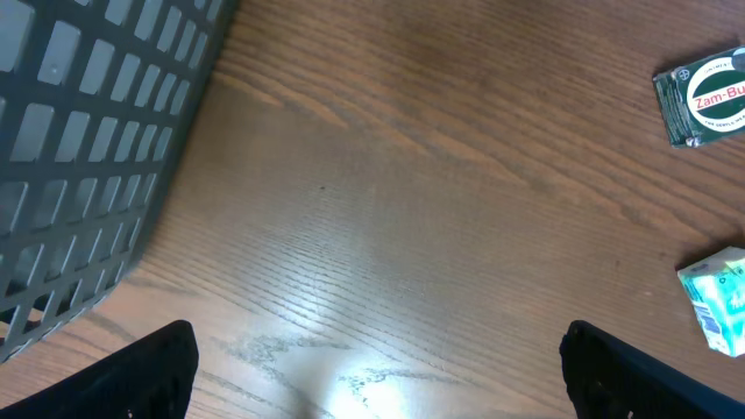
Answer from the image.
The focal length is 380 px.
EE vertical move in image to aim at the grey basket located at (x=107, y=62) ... up
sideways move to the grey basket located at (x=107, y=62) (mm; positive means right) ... -130
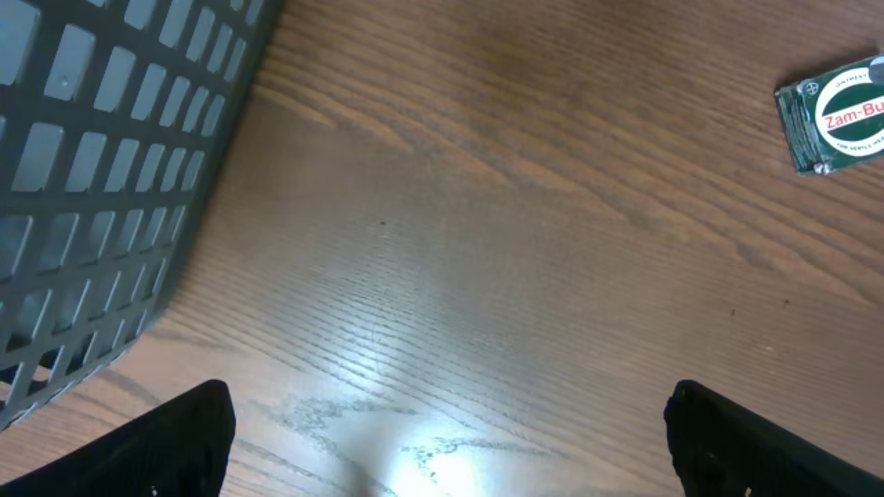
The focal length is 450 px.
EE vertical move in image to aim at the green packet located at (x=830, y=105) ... up
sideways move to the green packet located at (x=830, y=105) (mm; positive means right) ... 247
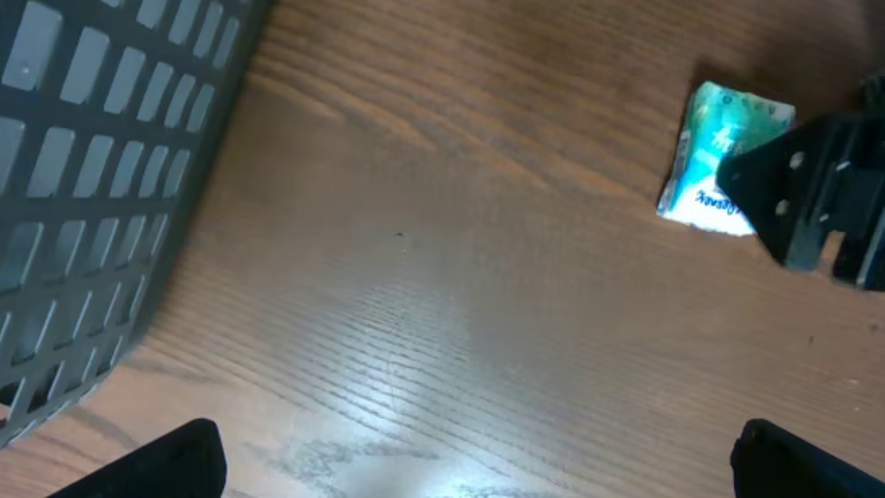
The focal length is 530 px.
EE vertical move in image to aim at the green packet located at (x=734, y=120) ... up
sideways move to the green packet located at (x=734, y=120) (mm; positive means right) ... 140
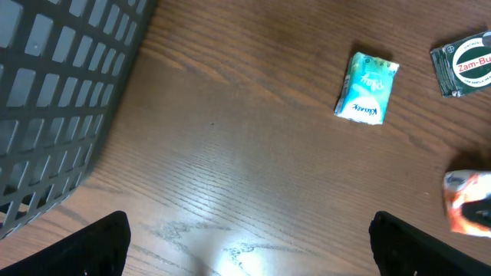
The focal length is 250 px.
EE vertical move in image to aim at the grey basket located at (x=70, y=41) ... up
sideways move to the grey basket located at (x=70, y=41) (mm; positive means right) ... -130
